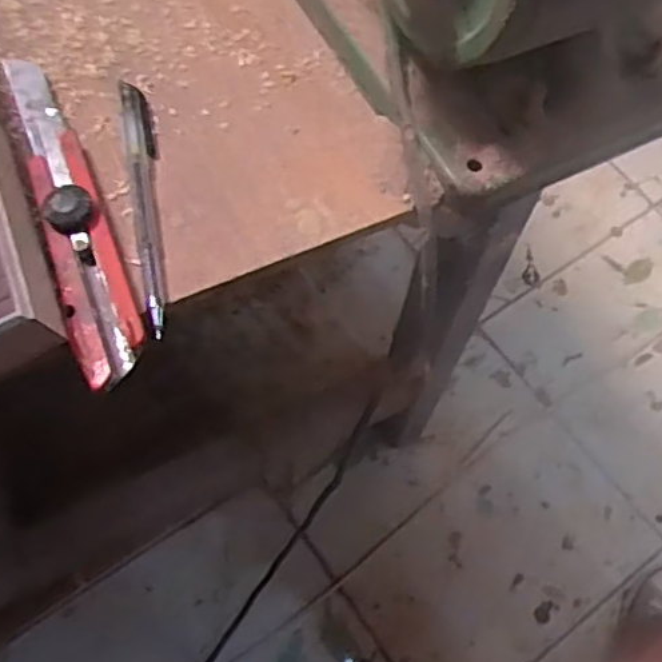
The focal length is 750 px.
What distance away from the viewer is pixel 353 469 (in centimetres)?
104.5

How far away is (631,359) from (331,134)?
0.907 m

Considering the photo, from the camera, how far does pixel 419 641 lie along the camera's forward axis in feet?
3.094

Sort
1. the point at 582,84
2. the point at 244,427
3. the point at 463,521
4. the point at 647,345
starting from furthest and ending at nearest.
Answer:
the point at 647,345, the point at 463,521, the point at 244,427, the point at 582,84

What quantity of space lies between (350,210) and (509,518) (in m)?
0.775

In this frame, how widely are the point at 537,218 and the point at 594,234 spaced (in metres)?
0.104

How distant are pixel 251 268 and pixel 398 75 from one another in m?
0.126

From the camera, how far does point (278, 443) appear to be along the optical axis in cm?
97.3

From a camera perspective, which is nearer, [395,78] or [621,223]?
[395,78]

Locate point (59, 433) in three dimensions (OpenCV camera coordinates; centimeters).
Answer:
(-34.3, 12.9, 94.7)

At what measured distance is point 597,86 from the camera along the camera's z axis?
0.373m

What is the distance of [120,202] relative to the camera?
0.361 meters

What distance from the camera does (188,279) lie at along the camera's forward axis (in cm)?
34.9

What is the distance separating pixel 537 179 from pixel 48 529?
62.9 cm

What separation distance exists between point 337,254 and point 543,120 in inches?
30.00

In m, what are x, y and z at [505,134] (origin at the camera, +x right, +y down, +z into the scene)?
(0.086, -0.098, 0.368)

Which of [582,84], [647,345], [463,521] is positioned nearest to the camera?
[582,84]

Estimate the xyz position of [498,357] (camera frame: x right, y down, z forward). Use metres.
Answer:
(0.251, 0.039, 1.119)

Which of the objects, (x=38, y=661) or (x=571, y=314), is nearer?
(x=38, y=661)

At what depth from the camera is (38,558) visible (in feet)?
2.639

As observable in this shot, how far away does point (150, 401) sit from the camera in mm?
1063

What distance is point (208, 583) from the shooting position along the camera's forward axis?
92.7 cm

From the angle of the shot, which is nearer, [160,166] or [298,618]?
[160,166]
